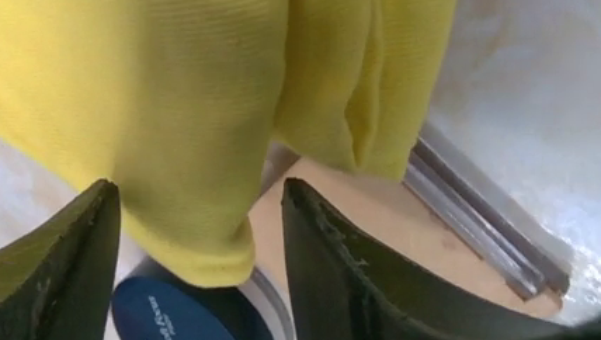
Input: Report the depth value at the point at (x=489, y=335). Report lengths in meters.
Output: 0.064 m
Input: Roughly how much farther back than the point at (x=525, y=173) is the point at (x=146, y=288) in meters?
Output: 0.057 m
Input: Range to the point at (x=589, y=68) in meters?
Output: 0.131 m
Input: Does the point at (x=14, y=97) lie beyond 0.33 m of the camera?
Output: No
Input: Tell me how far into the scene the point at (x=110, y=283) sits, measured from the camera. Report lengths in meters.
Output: 0.127 m
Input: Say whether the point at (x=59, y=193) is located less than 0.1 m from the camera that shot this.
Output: No
